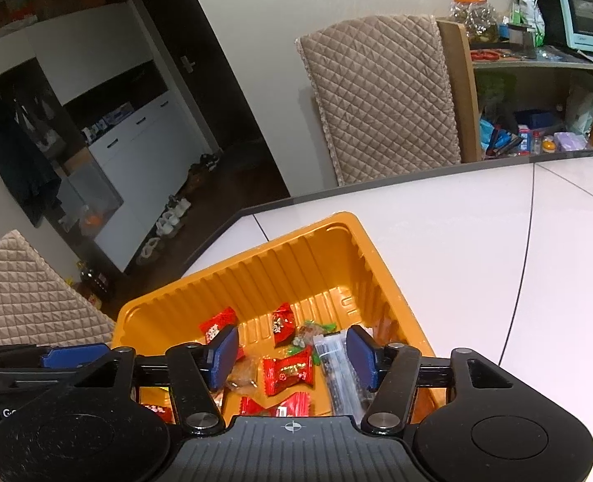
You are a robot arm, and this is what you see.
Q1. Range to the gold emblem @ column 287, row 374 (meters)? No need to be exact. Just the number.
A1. 0.24

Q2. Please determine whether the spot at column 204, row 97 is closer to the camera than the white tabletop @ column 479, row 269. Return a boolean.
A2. False

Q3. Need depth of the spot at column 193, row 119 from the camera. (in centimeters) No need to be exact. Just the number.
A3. 276

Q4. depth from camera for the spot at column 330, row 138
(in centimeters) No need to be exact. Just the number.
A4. 96

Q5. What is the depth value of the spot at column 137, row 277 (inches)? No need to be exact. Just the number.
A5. 77

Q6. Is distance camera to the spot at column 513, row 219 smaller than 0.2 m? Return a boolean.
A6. False

